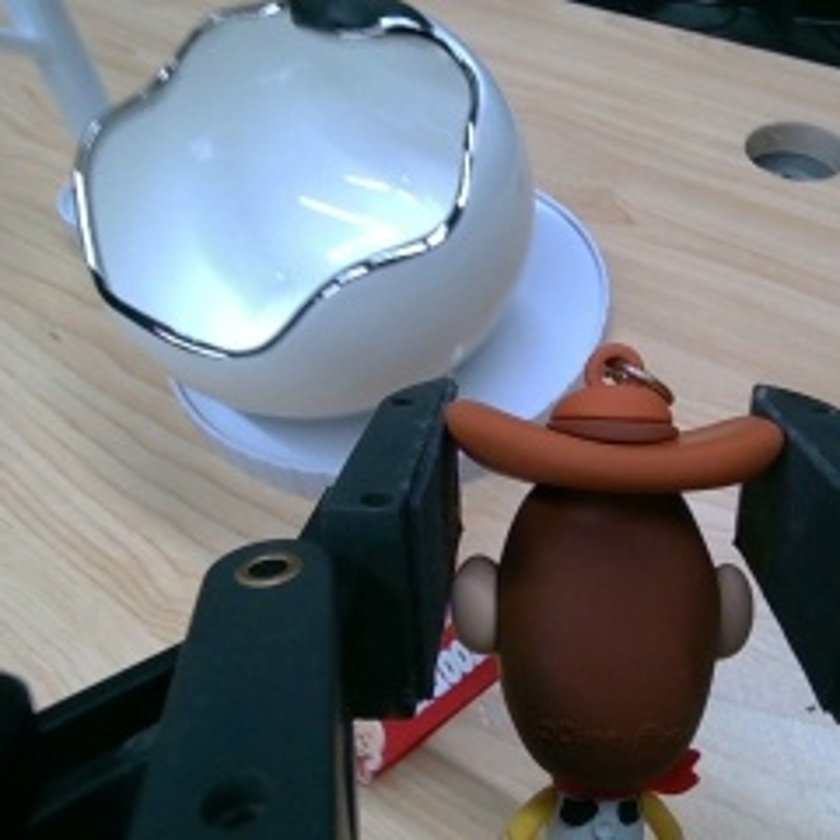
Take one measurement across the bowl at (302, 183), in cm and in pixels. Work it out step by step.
Real span ~ 12.1 cm
Edges: (156, 359), (475, 60)
Apparent span = sqrt((475 - 156)**2 + (359 - 60)**2) = 437 px
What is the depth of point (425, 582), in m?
0.08
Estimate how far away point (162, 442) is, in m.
0.27
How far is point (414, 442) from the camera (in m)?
0.09
